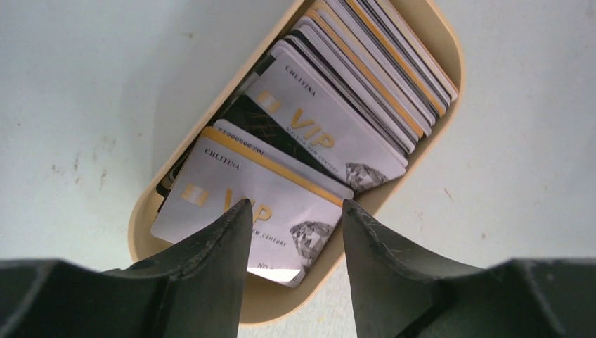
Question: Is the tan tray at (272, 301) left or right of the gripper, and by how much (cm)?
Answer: 1.4 cm to the left

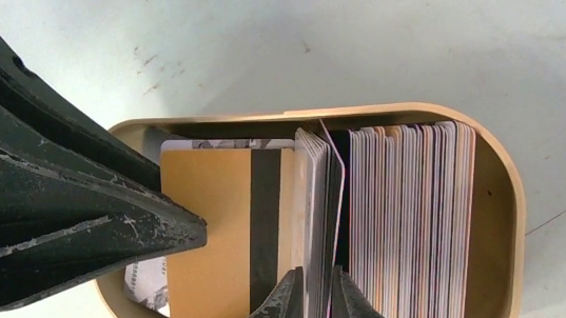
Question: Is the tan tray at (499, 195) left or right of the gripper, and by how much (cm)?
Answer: 6.0 cm to the right

